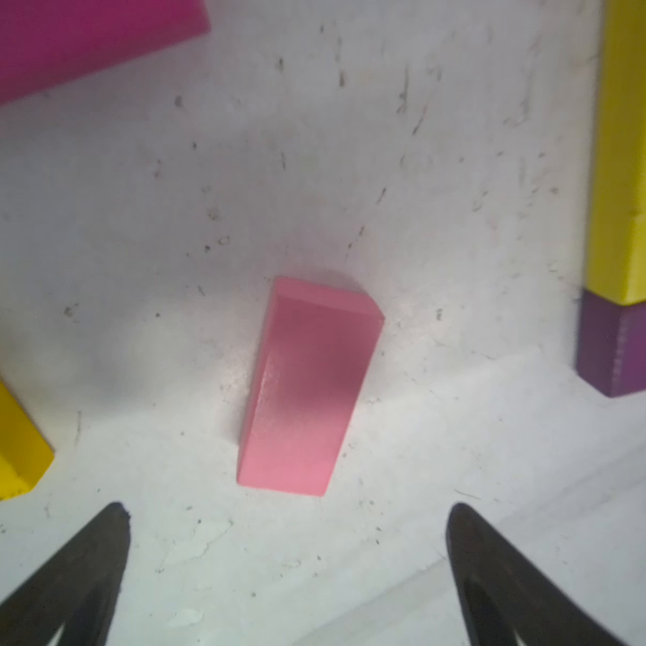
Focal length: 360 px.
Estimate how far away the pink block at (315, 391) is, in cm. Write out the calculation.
Physical size ~ 2.9 cm
Opposite edges: (253, 379), (356, 400)
Size in pixels = sqrt((356 - 253)**2 + (400 - 379)**2) = 105 px
Distance = focal length * physical size / size in pixels = 360 * 2.9 / 105 = 9.9 cm
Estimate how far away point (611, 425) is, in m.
0.128
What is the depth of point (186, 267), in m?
0.097
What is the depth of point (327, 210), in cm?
9.4
